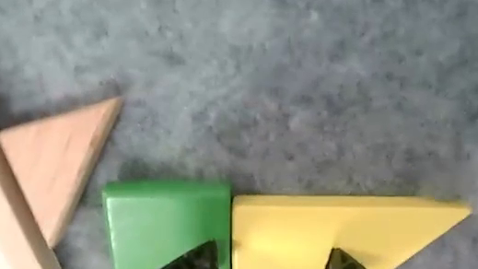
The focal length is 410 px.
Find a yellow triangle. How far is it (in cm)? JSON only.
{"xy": [317, 239], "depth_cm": 12.2}
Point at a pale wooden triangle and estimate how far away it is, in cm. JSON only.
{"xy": [51, 157], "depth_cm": 10.9}
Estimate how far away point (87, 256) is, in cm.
13.4
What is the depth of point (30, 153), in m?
0.109
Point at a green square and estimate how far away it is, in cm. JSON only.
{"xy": [161, 228], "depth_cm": 11.8}
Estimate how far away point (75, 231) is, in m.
0.130
